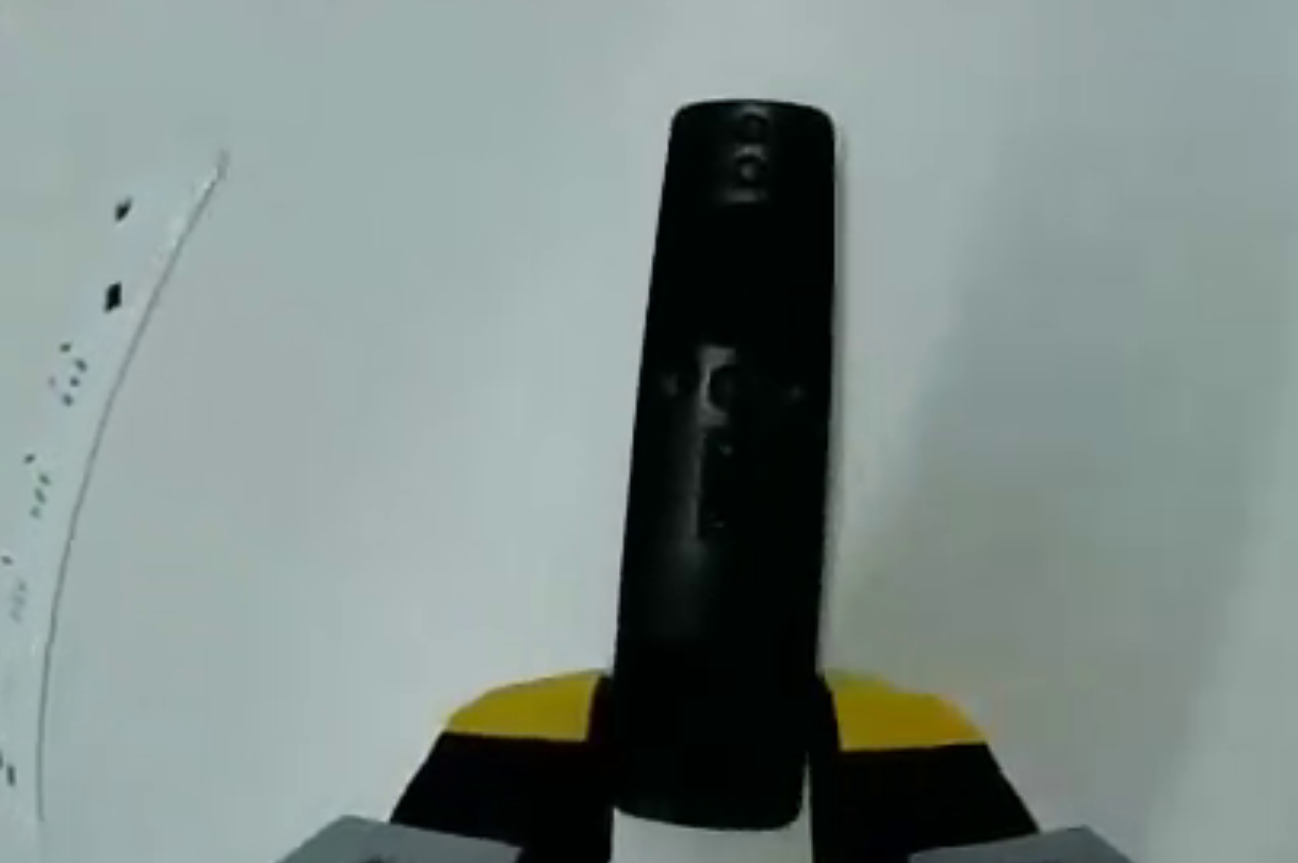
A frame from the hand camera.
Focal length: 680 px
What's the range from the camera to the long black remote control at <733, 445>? Estimated at 12.0 centimetres.
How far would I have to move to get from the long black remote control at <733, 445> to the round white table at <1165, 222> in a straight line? They're about 13.8 centimetres apart.
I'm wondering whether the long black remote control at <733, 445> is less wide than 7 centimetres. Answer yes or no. Yes.
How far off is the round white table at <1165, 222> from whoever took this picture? 15.8 centimetres or so.
